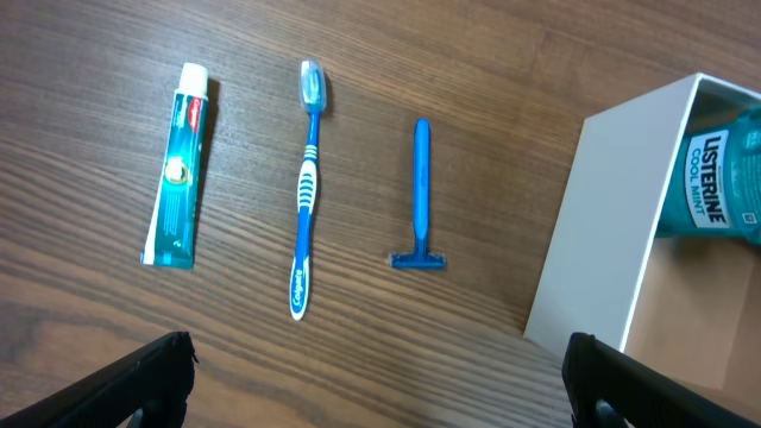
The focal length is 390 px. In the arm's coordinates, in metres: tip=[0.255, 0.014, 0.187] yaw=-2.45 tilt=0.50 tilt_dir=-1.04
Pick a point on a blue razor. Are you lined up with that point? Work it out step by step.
Blue razor: at (419, 195)
Where the gripper would land: (355, 269)
Gap right in the image ≈ 0.047 m
Gap up in the image ≈ 0.056 m
Image right, in the arm's axes = (cos(yaw), sin(yaw)) = (cos(-2.45), sin(-2.45)) = (-0.770, -0.638)
Image up, in the arm's axes = (-sin(yaw), cos(yaw)) = (0.638, -0.770)
Move = gap right × image right + gap up × image up = 0.047 × (-0.770, -0.638) + 0.056 × (0.638, -0.770) = (0.000, -0.073) m
Target = tip + move = (0.255, 0.014) + (0.000, -0.073) = (0.255, -0.059) m
Distance to move = √(0.000² + (-0.073)²) = 0.073 m
Lined up (within 0.02 m)? 0.073 ≥ 0.02, so no
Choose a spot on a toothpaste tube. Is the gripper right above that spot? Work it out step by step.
Toothpaste tube: at (182, 165)
Where the gripper would land: (355, 269)
Gap right in the image ≈ -0.123 m
Gap up in the image ≈ 0.073 m
Image right, in the arm's axes = (cos(yaw), sin(yaw)) = (cos(-2.45), sin(-2.45)) = (-0.770, -0.638)
Image up, in the arm's axes = (-sin(yaw), cos(yaw)) = (0.638, -0.770)
Move = gap right × image right + gap up × image up = -0.123 × (-0.770, -0.638) + 0.073 × (0.638, -0.770) = (0.141, 0.022) m
Target = tip + move = (0.255, 0.014) + (0.141, 0.022) = (0.396, 0.036) m
Distance to move = √(0.141² + 0.022²) = 0.143 m
Lined up (within 0.02 m)? 0.143 ≥ 0.02, so no
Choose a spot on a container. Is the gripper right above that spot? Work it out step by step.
Container: at (595, 226)
Where the gripper would land: (355, 269)
Gap right in the image ≈ 0.159 m
Gap up in the image ≈ 0.033 m
Image right, in the arm's axes = (cos(yaw), sin(yaw)) = (cos(-2.45), sin(-2.45)) = (-0.770, -0.638)
Image up, in the arm's axes = (-sin(yaw), cos(yaw)) = (0.638, -0.770)
Move = gap right × image right + gap up × image up = 0.159 × (-0.770, -0.638) + 0.033 × (0.638, -0.770) = (-0.101, -0.127) m
Target = tip + move = (0.255, 0.014) + (-0.101, -0.127) = (0.154, -0.113) m
Distance to move = √((-0.101)² + (-0.127)²) = 0.162 m
Lined up (within 0.02 m)? 0.162 ≥ 0.02, so no
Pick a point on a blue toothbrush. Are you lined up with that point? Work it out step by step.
Blue toothbrush: at (307, 189)
Where the gripper would land: (355, 269)
Gap right in the image ≈ -0.037 m
Gap up in the image ≈ 0.059 m
Image right, in the arm's axes = (cos(yaw), sin(yaw)) = (cos(-2.45), sin(-2.45)) = (-0.770, -0.638)
Image up, in the arm's axes = (-sin(yaw), cos(yaw)) = (0.638, -0.770)
Move = gap right × image right + gap up × image up = -0.037 × (-0.770, -0.638) + 0.059 × (0.638, -0.770) = (0.066, -0.022) m
Target = tip + move = (0.255, 0.014) + (0.066, -0.022) = (0.321, -0.008) m
Distance to move = √(0.066² + (-0.022)²) = 0.070 m
Lined up (within 0.02 m)? 0.070 ≥ 0.02, so no
